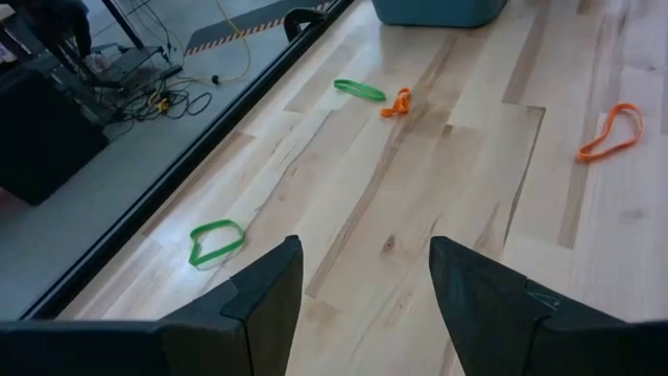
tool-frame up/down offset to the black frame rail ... 6 inches down
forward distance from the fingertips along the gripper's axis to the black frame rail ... 8 inches
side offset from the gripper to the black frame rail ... 11 inches to the left
